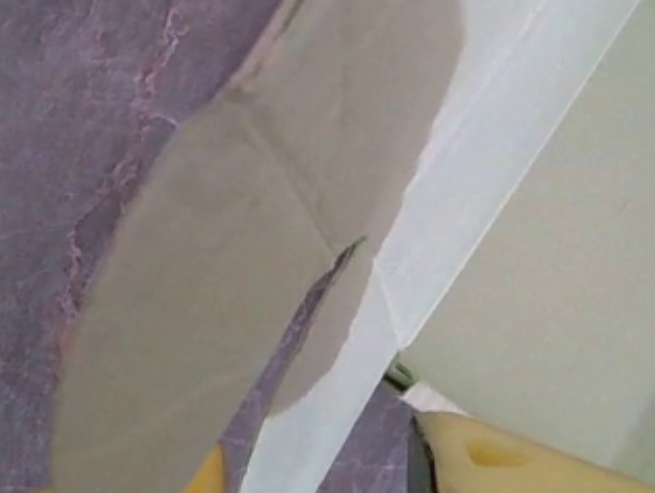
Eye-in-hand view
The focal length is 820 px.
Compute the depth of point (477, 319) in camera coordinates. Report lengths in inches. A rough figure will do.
Point (477, 319) sits about 9 inches away.
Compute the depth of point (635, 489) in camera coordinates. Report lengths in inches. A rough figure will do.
Point (635, 489) sits about 3 inches away.
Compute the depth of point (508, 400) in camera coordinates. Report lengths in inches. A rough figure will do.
Point (508, 400) sits about 9 inches away.
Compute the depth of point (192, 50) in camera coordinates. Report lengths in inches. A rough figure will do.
Point (192, 50) sits about 8 inches away.
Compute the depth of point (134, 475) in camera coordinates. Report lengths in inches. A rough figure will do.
Point (134, 475) sits about 3 inches away.
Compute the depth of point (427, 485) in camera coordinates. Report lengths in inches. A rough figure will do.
Point (427, 485) sits about 3 inches away.
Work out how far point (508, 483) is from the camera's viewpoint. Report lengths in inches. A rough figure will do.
I'd say 3 inches.
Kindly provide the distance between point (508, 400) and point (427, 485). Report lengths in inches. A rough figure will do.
6 inches
